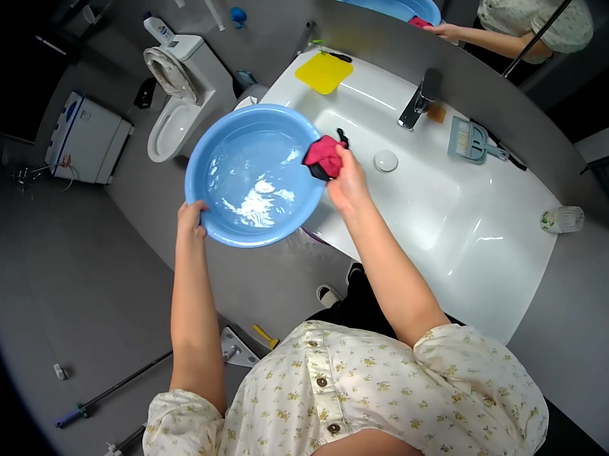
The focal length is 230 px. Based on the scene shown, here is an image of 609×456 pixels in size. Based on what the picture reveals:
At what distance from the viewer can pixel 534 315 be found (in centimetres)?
40.4

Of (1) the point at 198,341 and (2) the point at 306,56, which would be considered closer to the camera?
(1) the point at 198,341

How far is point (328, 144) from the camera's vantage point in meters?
0.403

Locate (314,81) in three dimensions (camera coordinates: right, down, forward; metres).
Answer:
(0.017, -0.420, 0.573)

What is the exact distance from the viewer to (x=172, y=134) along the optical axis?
1.215m

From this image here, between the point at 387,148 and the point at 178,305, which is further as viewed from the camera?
the point at 387,148

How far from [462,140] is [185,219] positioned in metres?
0.692

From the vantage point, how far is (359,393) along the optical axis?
19.5 cm

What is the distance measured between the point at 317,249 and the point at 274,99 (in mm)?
949

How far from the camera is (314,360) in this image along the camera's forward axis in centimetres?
24.6

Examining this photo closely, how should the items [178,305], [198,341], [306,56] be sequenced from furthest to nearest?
[306,56]
[178,305]
[198,341]

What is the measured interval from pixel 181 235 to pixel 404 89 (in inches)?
26.64

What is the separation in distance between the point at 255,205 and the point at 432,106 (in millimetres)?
534

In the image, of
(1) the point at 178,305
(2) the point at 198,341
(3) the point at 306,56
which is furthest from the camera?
(3) the point at 306,56

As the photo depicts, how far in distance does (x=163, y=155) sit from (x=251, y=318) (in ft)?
3.951

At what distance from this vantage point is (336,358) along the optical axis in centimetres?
25.0

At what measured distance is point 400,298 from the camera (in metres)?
0.315

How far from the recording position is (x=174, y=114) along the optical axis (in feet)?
3.948

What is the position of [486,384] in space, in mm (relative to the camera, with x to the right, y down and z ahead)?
(141, 129, 112)

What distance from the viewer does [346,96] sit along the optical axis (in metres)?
0.590

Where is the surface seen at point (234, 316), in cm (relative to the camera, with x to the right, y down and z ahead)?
(-51.2, 62.0, 152.8)

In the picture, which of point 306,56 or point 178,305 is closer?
point 178,305

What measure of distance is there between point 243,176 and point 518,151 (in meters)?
0.766
